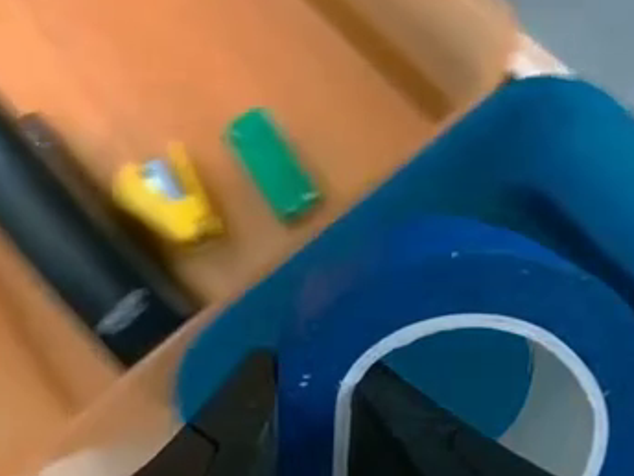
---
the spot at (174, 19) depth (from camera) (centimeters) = 23.9
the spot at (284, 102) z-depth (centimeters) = 22.2
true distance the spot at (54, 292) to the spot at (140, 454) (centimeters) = 6.5
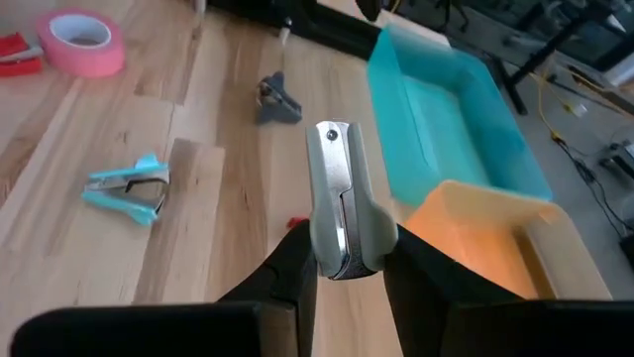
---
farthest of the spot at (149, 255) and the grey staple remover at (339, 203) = spot at (149, 255)
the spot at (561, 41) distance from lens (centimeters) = 267.2
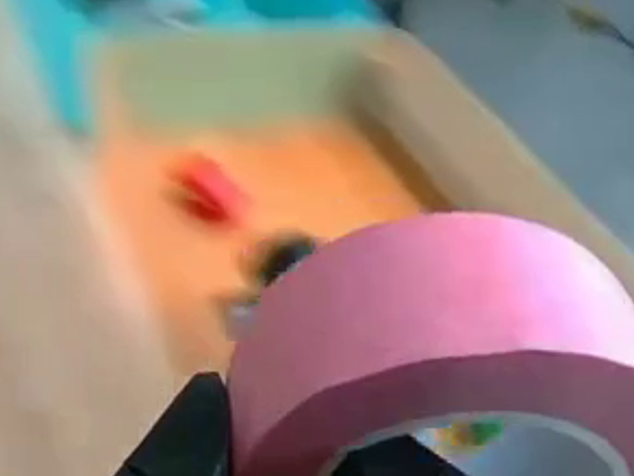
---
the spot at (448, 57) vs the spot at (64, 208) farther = spot at (448, 57)
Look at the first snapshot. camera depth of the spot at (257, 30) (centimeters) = 23.2
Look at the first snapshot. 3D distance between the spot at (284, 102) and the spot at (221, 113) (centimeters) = 2.4
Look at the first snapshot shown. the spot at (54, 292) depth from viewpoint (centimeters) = 17.2
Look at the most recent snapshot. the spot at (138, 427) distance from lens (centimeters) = 26.4
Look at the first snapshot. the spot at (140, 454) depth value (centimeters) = 19.5
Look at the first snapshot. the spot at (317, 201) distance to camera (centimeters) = 20.5
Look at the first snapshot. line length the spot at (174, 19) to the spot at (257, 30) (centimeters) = 3.6
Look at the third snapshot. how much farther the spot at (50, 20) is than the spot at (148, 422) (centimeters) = 14.3
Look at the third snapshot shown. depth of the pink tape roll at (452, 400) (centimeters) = 7.9
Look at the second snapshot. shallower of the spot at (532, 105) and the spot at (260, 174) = spot at (260, 174)
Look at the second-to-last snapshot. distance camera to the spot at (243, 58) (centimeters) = 37.1
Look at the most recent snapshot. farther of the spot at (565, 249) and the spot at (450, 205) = spot at (450, 205)
